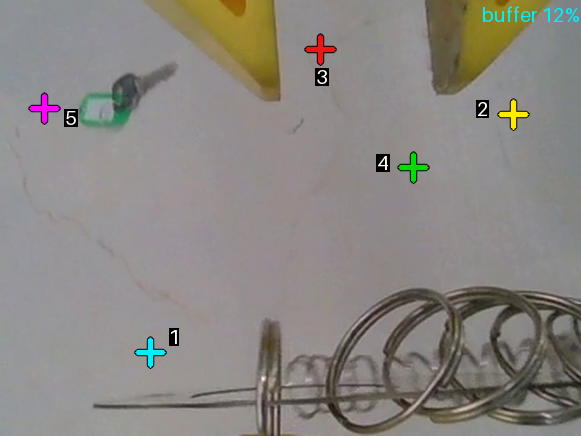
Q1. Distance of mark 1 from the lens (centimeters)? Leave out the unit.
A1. 36.1

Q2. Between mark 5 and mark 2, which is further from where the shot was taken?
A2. mark 5

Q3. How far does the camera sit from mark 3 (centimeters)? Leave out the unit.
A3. 32.3

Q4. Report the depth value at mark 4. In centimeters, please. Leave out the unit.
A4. 29.0

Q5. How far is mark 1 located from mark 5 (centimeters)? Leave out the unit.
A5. 20.1

